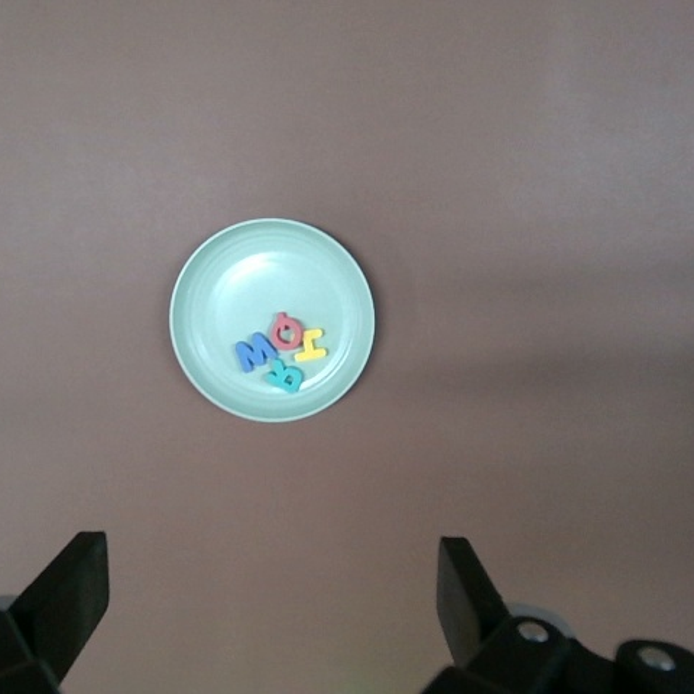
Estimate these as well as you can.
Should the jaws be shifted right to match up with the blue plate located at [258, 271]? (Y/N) N.
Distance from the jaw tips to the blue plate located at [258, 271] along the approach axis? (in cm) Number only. 40.0
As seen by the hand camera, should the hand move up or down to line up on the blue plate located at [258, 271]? up
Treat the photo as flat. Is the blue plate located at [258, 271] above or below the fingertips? Above.
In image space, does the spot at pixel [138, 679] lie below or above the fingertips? Below.
